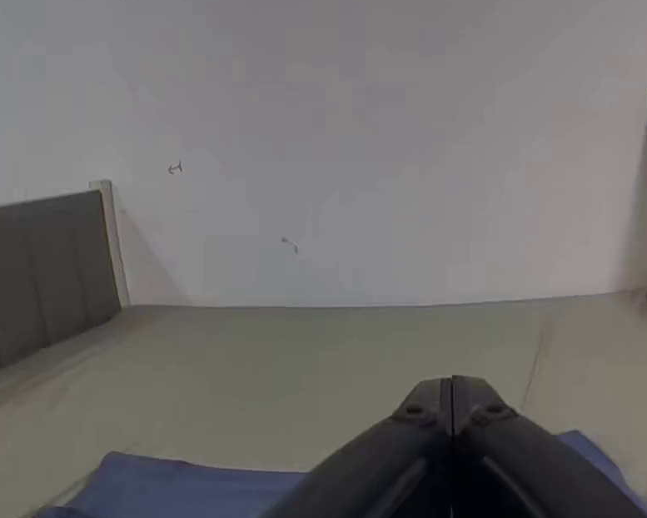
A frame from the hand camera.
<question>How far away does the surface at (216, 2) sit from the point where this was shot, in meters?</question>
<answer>1.153 m</answer>
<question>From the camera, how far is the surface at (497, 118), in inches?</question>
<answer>39.3 in</answer>
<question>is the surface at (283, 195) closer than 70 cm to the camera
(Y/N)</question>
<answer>N</answer>
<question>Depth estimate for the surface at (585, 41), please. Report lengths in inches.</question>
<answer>34.8 in</answer>
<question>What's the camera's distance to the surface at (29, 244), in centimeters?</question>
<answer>107.7 cm</answer>
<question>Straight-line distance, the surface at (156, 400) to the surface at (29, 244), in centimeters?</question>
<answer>58.8 cm</answer>
